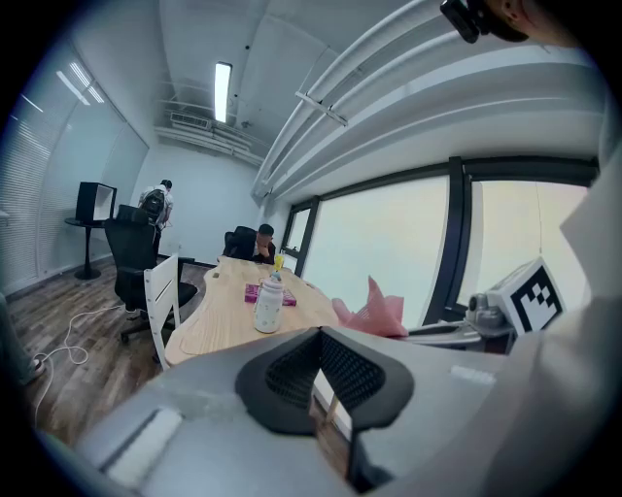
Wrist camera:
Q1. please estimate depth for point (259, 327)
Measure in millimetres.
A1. 402 millimetres

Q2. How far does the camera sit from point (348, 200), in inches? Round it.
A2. 60 inches

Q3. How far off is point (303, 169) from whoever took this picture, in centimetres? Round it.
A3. 174 centimetres

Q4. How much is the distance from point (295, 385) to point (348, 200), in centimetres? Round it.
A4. 163 centimetres

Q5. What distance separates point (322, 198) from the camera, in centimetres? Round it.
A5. 190 centimetres

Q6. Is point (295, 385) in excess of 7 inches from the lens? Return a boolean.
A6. false

